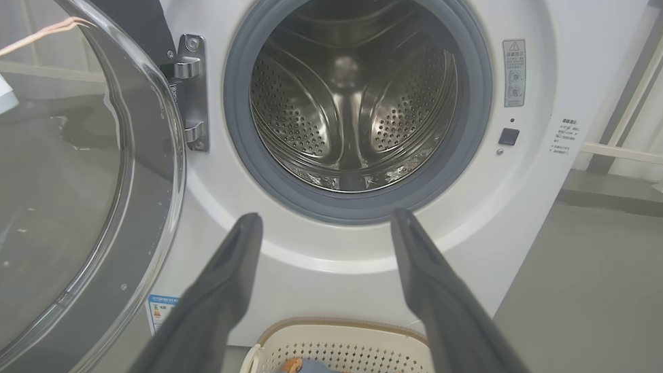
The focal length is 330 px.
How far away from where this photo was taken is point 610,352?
70.9 centimetres

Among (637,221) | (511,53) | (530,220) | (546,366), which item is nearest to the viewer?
(511,53)

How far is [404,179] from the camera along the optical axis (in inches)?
18.28

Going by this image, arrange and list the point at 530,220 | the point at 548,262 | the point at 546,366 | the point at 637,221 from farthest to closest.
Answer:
the point at 637,221, the point at 548,262, the point at 546,366, the point at 530,220

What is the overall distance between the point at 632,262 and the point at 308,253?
42.05 inches

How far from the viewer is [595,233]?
1.114m

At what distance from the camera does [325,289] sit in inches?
20.51

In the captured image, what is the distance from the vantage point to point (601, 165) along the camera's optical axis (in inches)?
52.29

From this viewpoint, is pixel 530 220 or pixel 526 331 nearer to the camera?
pixel 530 220

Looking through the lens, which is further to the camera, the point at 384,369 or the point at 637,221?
the point at 637,221

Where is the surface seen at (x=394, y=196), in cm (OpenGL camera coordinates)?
(8.7, -1.6, -47.4)

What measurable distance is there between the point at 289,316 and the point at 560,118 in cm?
47.2

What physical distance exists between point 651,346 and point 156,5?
1.107 m

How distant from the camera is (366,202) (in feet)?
1.580

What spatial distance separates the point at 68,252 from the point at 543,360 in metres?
0.806

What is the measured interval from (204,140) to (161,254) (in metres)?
0.170

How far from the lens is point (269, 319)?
1.816ft

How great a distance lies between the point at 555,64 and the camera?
0.357m

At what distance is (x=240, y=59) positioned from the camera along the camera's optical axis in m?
0.363

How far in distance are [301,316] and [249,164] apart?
26.7cm

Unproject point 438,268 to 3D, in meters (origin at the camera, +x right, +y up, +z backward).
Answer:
(0.025, -0.019, -0.078)

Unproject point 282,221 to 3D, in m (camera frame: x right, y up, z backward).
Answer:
(-0.069, -0.051, -0.480)

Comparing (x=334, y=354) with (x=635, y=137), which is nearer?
(x=334, y=354)
